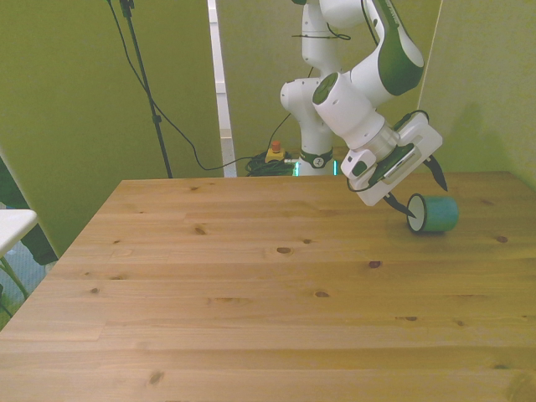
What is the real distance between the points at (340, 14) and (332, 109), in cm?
26.2
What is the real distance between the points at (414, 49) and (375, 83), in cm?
8.1
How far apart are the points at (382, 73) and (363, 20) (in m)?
0.200
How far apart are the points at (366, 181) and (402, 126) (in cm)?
12.6
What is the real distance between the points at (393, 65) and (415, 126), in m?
0.129
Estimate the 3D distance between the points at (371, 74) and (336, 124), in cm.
11.1
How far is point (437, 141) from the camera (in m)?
0.644
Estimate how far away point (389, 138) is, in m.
0.617
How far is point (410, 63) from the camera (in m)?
0.569
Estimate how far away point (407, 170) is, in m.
0.665
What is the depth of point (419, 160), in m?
0.658
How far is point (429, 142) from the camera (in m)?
0.645
